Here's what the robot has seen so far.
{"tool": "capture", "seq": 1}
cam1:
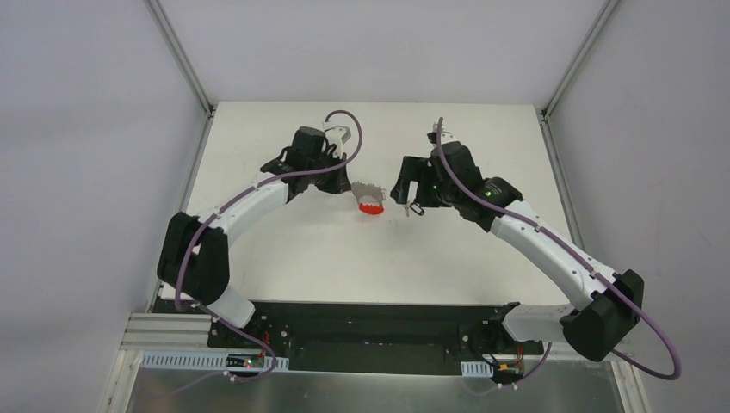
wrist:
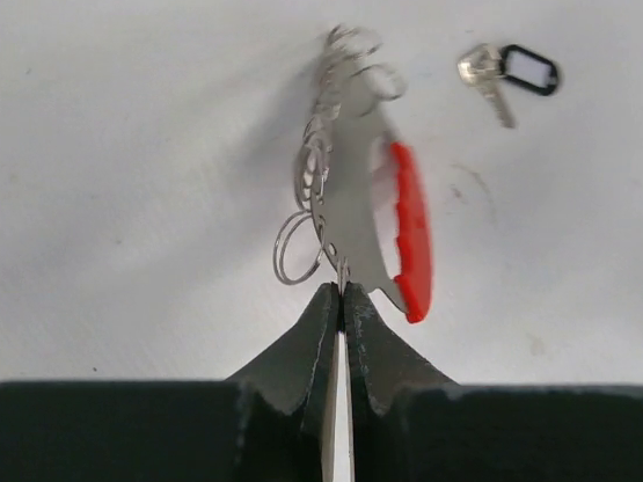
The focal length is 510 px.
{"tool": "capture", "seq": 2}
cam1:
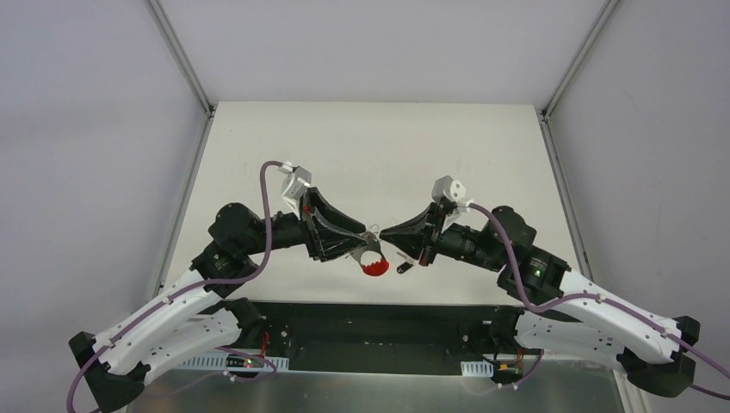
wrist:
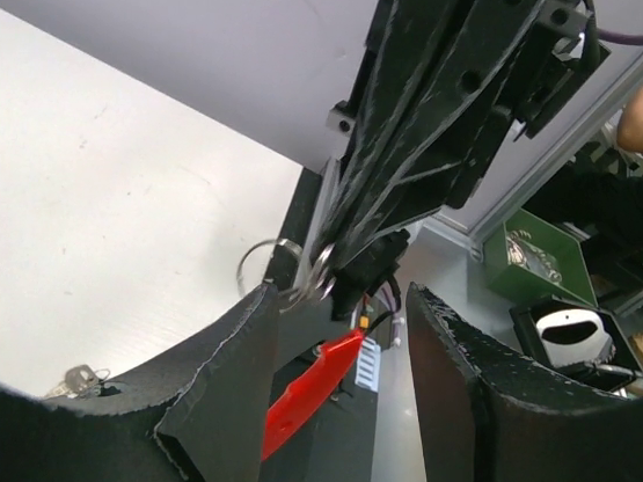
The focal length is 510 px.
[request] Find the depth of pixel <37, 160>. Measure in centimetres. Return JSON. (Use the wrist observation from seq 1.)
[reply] {"answer_cm": 23.6}
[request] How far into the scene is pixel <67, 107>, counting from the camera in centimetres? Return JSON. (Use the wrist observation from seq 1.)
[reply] {"answer_cm": 23.7}
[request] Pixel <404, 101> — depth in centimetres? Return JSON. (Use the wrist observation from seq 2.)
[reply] {"answer_cm": 18.2}
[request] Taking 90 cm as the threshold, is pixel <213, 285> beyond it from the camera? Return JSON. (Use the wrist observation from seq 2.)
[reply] {"answer": false}
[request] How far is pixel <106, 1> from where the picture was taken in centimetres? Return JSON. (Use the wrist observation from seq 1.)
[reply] {"answer_cm": 23.6}
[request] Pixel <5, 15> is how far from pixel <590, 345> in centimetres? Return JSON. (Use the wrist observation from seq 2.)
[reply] {"answer_cm": 97.4}
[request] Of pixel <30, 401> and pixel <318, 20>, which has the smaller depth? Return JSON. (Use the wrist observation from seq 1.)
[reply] {"answer": "pixel <30, 401>"}
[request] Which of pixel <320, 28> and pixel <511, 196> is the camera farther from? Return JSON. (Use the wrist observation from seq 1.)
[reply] {"answer": "pixel <511, 196>"}
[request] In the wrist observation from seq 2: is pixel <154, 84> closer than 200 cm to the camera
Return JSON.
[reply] {"answer": true}
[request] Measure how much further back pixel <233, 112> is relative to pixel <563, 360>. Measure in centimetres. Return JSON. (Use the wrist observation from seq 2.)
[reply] {"answer_cm": 11.7}
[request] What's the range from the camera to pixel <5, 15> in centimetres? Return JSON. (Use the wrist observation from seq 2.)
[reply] {"answer_cm": 71.3}
